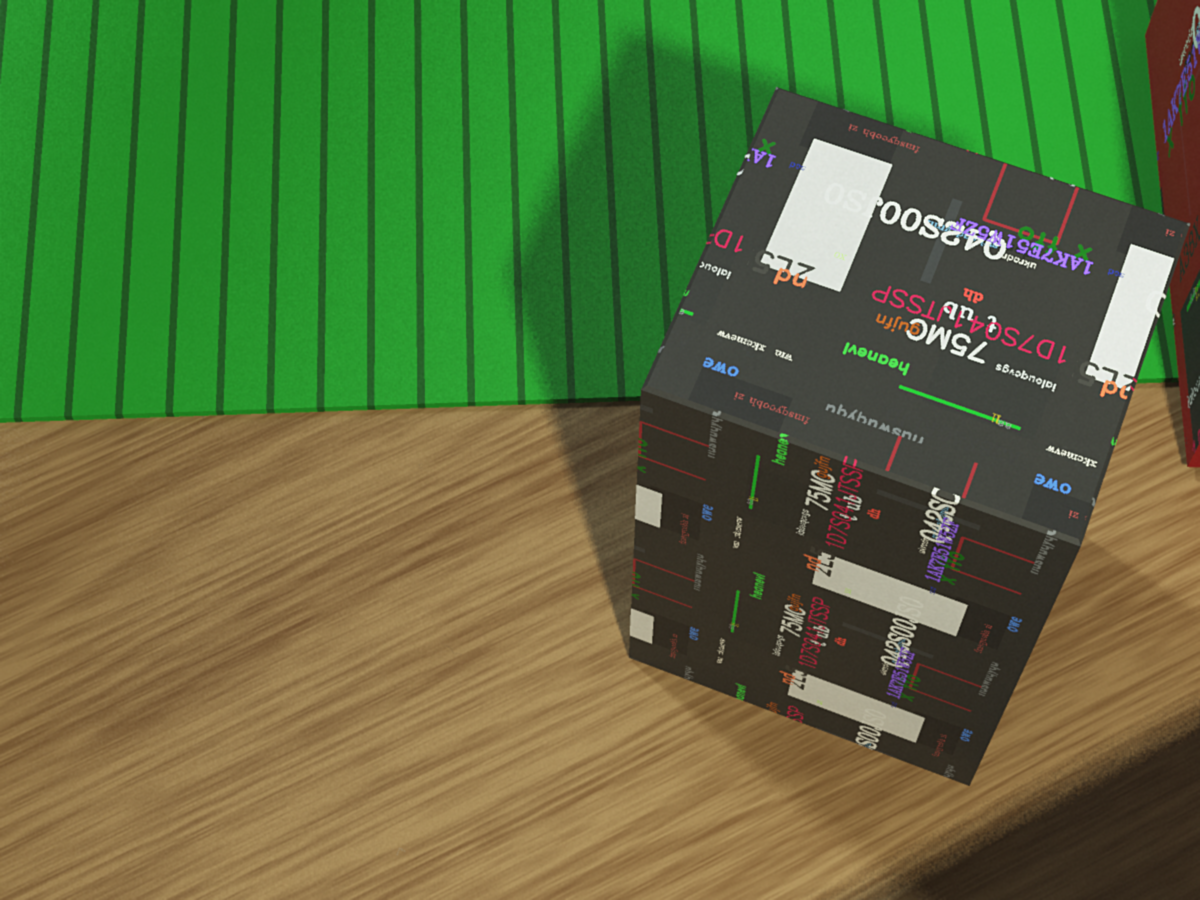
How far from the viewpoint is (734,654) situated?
1.603ft

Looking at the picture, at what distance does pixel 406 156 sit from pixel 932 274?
19.7 centimetres

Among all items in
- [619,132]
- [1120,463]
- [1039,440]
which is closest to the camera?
[1039,440]

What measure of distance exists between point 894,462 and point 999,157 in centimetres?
19.8

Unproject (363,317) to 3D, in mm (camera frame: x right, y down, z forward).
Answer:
(-56, -31, 551)

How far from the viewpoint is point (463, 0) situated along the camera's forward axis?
59.3cm

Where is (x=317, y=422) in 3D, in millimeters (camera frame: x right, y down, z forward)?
(-66, -6, 541)

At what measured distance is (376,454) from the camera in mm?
537

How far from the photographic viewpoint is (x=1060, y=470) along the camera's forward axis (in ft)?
1.293

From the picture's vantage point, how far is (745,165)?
421 millimetres

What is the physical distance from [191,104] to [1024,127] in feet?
0.679

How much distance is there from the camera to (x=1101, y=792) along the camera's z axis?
0.502 meters

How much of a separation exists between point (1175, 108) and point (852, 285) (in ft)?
0.585

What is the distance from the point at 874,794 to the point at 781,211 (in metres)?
0.147

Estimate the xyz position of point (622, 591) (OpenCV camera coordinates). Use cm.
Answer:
(0.5, 3.2, 52.2)

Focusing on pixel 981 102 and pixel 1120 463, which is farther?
pixel 981 102

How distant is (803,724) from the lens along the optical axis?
508 mm

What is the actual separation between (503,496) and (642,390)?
13.6cm

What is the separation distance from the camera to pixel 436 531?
1.734ft

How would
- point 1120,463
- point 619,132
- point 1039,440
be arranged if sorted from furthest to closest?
point 619,132
point 1120,463
point 1039,440

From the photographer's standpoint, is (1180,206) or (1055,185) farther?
(1180,206)

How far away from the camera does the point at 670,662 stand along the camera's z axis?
507 millimetres
